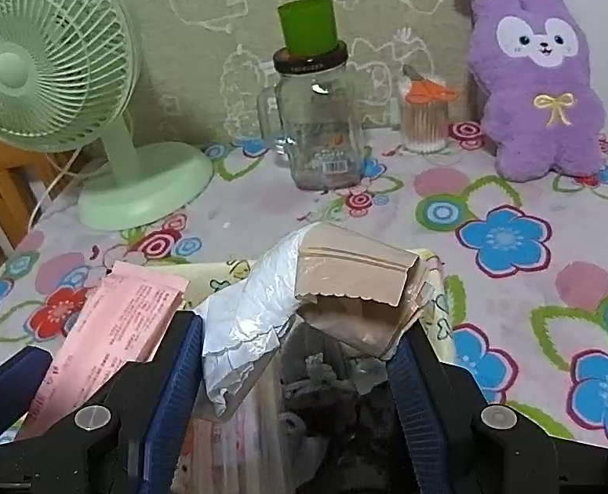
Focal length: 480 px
distance the surface at column 245, row 141 to the surface at column 210, row 180:
8.5 centimeters.
more remote of the surface at column 33, row 409 and the surface at column 245, row 141:
The surface at column 245, row 141.
larger camera distance the surface at column 210, row 180 or the surface at column 45, row 170:
The surface at column 45, row 170.
the surface at column 368, row 148 depth:
54.4 centimeters.
nearer to lens (the surface at column 541, row 233 / the surface at column 321, row 434):
The surface at column 321, row 434.
direct distance the surface at column 541, row 233–the surface at column 368, row 148:
23.3 centimeters.
